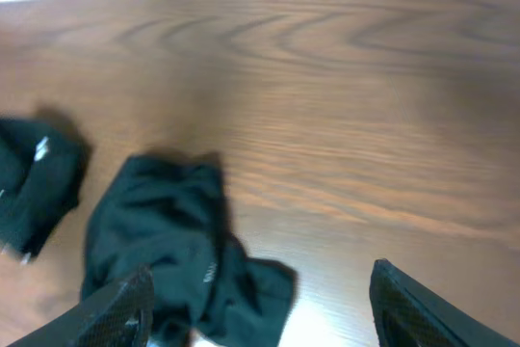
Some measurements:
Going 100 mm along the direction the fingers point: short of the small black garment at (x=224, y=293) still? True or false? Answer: true
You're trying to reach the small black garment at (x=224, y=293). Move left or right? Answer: left
